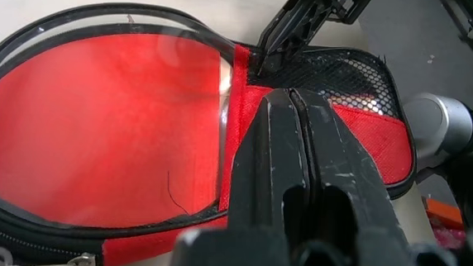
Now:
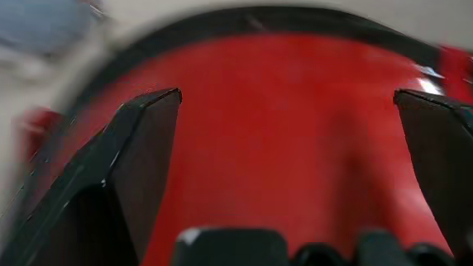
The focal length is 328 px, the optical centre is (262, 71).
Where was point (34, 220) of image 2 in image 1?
on the gripper
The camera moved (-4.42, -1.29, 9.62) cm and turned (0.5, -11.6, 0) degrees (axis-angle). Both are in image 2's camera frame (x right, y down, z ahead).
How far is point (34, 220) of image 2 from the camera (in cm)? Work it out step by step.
In image 1: it moves with the camera, so can't triangulate
Depth: about 5.3 cm
